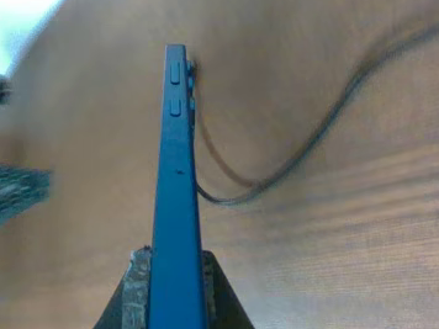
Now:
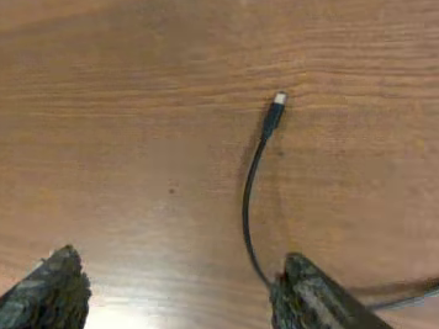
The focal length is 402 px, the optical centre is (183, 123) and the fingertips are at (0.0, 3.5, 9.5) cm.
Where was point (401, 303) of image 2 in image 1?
[289, 170]
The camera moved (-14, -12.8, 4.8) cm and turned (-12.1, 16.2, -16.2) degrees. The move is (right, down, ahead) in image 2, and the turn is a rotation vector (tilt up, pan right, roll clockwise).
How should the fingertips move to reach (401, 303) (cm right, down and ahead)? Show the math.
Match in image 1: (289, 170)
Lens distortion: small
With the camera's turn undone = (289, 170) rotated by (12.1, -16.2, 16.2) degrees = (169, 96)
Parallax in x = 169 - 401 = -232 px
Pixels from centre = 169 - 183 = -14 px
Depth = (focal length · move right - pixels from centre · move ahead) / parallax = (402 · (-14) - (-14) · 4.8) / (-232) = (-5628 - (-67.2)) / (-232) = -5560.8 / (-232) = 24.0 cm
Right of the camera ≈ 13.2 cm
Down from the camera ≈ 10.9 cm
Offset = (right, down, depth) - fingertips = (13.2, 10.9, 24.0) - (0.0, 3.5, 9.5) = (13.2, 7.4, 14.5) cm
Between the fingers? no
